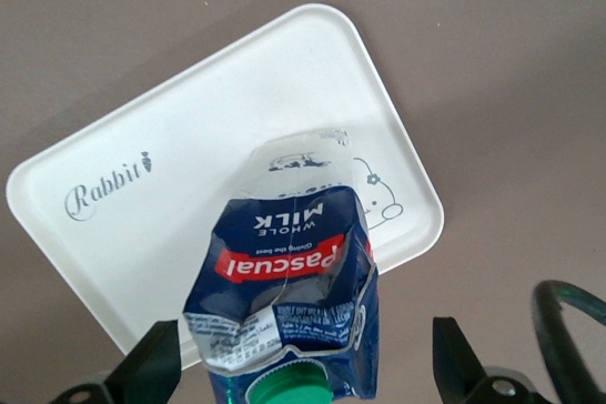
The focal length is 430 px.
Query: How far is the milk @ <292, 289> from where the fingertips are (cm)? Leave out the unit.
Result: 1.6
